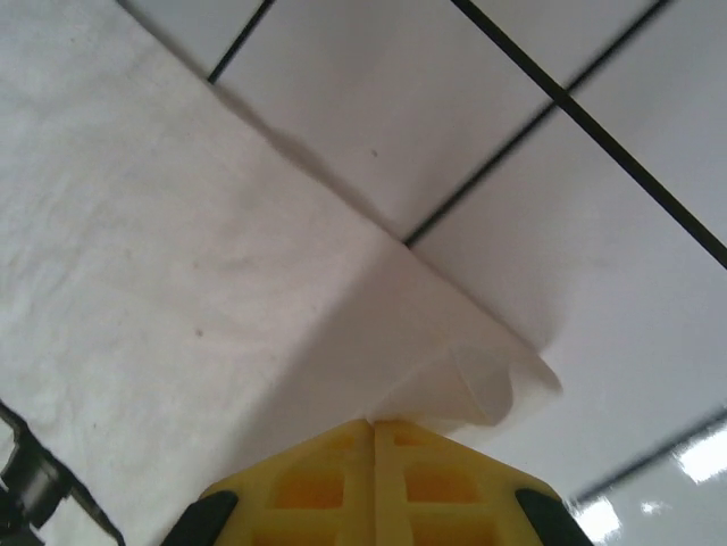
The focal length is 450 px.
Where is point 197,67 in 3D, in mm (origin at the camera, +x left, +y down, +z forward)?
(66, -83, 176)

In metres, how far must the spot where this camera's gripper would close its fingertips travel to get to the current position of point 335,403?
0.080

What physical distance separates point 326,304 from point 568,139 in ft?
0.321

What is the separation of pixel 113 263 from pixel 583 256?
0.630ft

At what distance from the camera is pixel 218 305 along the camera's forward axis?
185mm

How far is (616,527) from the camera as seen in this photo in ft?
0.467

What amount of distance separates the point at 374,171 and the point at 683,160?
0.303 feet

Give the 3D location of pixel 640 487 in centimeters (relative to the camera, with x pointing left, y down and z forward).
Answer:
(-8.7, 6.5, 13.9)

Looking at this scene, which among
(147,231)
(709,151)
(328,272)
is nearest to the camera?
(709,151)

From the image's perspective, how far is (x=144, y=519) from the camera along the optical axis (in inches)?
8.34

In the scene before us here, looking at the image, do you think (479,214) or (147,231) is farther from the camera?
(147,231)

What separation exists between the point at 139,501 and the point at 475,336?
0.588ft

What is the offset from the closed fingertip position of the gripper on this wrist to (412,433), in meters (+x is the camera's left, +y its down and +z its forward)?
(-0.007, -0.006, -0.012)

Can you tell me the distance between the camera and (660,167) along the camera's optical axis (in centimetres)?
12.8

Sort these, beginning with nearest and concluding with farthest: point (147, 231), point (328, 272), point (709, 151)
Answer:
1. point (709, 151)
2. point (328, 272)
3. point (147, 231)

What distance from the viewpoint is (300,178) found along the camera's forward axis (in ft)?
0.546

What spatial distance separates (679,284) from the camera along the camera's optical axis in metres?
0.130

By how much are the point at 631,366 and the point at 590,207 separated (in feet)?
0.165

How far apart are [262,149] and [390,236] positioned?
60 millimetres

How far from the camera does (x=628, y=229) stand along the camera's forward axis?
5.22 inches

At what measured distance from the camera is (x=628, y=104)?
0.129 meters

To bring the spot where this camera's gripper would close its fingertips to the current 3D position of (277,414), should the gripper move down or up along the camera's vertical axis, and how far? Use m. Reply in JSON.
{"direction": "down", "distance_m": 0.021}

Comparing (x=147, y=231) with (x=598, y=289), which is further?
(x=147, y=231)

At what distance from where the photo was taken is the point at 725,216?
4.90 inches

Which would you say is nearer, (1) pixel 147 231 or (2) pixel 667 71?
(2) pixel 667 71

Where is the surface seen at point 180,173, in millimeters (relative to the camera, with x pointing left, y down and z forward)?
(75, -43, 184)

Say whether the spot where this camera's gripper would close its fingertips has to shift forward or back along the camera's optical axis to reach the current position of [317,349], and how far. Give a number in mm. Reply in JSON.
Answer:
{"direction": "forward", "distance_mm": 78}
